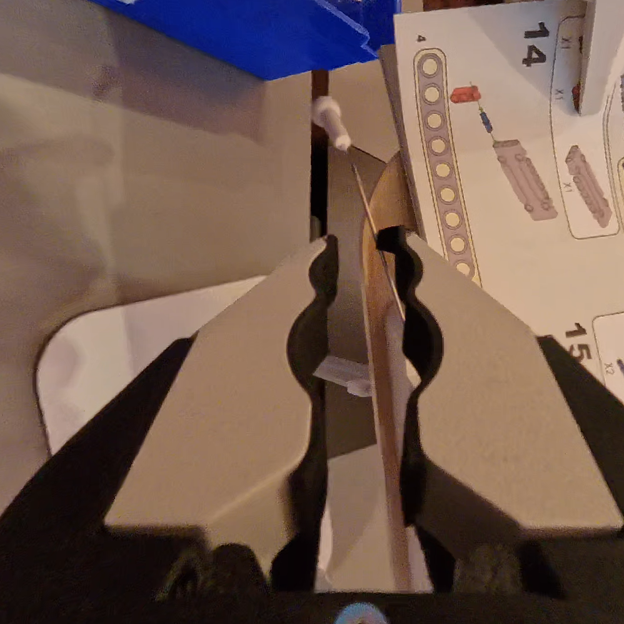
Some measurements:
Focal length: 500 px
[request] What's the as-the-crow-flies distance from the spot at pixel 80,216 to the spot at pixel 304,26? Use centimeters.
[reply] Approx. 14.9 centimetres
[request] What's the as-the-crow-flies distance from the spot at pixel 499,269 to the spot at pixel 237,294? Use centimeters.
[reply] Approx. 19.9 centimetres
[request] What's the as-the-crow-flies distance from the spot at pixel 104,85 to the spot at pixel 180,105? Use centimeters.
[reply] Approx. 4.4 centimetres
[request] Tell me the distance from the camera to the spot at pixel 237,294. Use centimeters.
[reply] Approx. 32.1 centimetres
